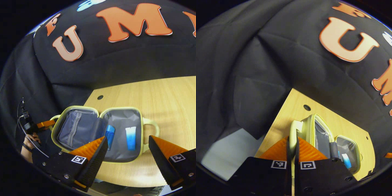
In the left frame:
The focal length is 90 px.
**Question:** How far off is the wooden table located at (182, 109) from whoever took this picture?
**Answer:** ~27.8 centimetres

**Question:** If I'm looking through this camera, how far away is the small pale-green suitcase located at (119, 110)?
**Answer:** ~42.6 centimetres

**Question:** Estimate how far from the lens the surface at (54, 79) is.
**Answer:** ~83.1 centimetres

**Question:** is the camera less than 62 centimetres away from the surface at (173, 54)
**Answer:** yes

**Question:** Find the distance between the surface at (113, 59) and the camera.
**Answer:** ~51.8 centimetres

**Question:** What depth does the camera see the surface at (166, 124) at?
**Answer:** ~27.7 centimetres

